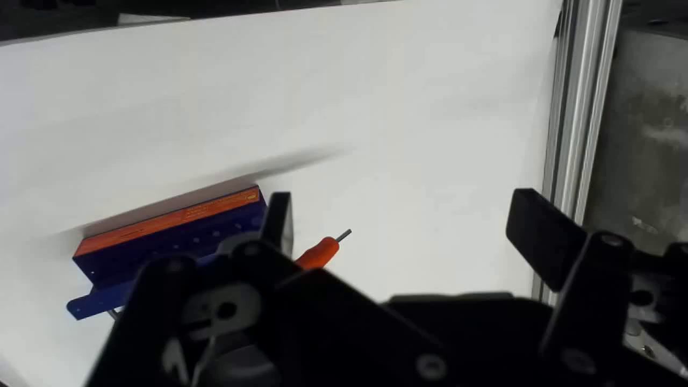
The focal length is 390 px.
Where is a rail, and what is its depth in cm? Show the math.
Location: (577, 107)
Endpoints: (551, 103), (601, 112)
Span in pixels = √((601 − 551)² + (112 − 103)²) = 51 px
Actual span ≈ 6.7 cm
Distance from the camera = focal length × actual span / span in pixels = 390 × 6.7 / 51 = 51.2 cm
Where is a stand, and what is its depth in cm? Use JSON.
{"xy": [166, 236], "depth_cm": 43.1}
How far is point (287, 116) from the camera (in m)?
0.45
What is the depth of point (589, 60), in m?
0.50
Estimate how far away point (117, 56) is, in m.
0.37
